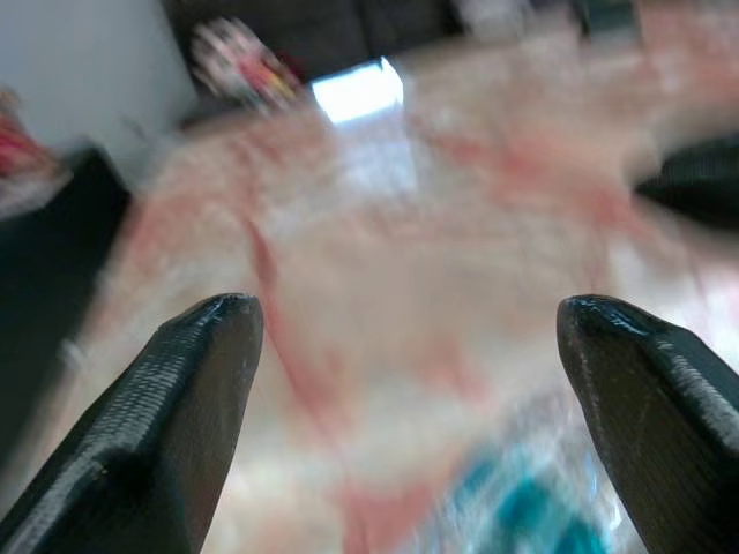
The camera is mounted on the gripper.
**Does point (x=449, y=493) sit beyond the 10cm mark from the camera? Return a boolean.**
true

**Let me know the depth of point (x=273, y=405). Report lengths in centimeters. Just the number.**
26.1

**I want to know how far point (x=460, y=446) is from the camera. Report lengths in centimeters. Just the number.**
21.2

